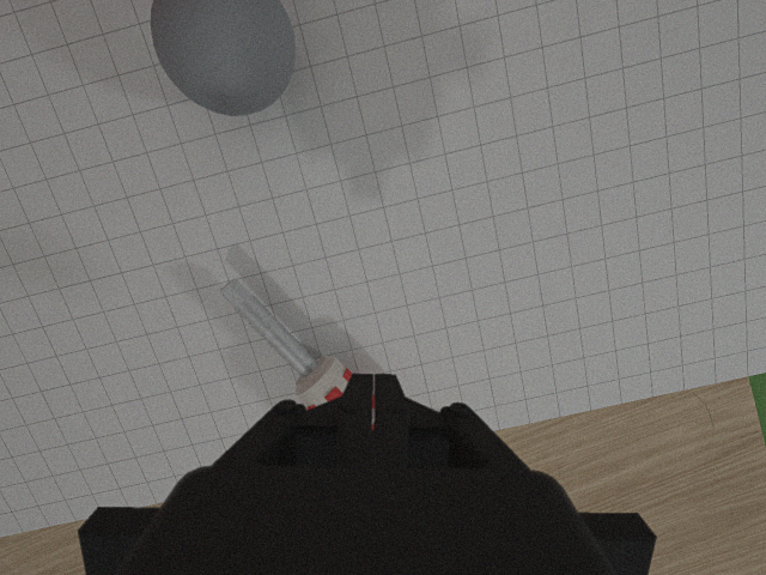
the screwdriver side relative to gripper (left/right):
left
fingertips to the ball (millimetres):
45 left, then 101 up, then 29 forward
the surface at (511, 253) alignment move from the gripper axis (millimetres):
62 right, then 32 up
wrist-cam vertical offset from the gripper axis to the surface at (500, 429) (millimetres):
58 down
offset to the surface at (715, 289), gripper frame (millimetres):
157 right, then 15 up, then 71 forward
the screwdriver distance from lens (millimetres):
175
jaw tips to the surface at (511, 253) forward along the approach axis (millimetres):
72
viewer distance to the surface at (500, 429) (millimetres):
206
